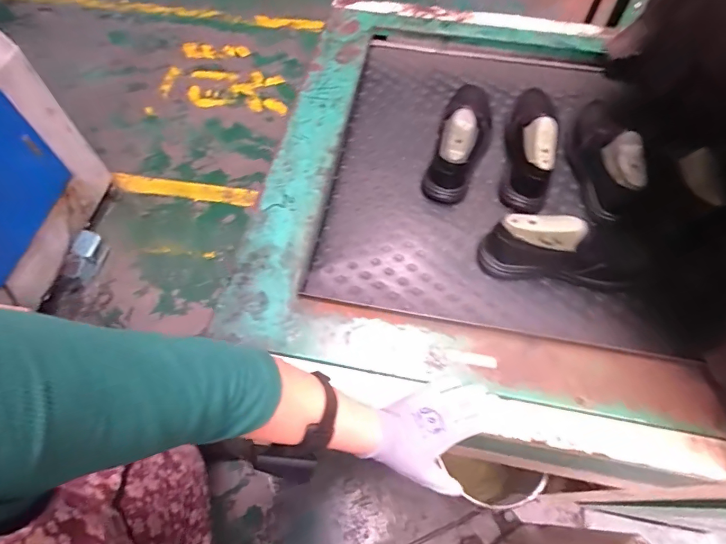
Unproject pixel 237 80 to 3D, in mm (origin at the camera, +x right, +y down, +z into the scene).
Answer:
(-754, -1153, 2482)

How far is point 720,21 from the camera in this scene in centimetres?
77.3

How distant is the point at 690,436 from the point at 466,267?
15.13 inches

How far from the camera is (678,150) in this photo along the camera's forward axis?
0.845m

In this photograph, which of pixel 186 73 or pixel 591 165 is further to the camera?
pixel 186 73

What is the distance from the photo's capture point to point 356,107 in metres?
0.893

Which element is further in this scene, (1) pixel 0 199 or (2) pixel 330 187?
(1) pixel 0 199

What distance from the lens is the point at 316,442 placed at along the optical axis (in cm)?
42.8

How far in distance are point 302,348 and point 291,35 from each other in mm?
2442

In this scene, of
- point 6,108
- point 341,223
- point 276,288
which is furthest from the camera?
point 6,108

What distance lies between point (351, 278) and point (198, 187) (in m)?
1.662

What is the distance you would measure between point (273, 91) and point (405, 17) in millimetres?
1546

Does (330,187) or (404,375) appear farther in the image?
(330,187)

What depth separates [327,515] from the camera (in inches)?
52.82

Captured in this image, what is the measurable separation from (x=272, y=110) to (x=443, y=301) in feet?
6.407

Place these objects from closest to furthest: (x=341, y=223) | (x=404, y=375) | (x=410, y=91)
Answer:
(x=404, y=375) < (x=341, y=223) < (x=410, y=91)

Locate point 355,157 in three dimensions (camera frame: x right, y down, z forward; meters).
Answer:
(-0.015, -0.230, 0.829)

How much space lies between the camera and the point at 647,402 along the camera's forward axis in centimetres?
62.3

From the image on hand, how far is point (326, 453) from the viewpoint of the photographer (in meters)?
1.368

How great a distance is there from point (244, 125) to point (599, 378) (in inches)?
84.62

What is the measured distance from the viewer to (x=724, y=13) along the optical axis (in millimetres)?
767

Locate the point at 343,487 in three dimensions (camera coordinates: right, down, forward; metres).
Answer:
(-0.064, 0.714, 1.364)

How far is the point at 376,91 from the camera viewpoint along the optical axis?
93.1 cm
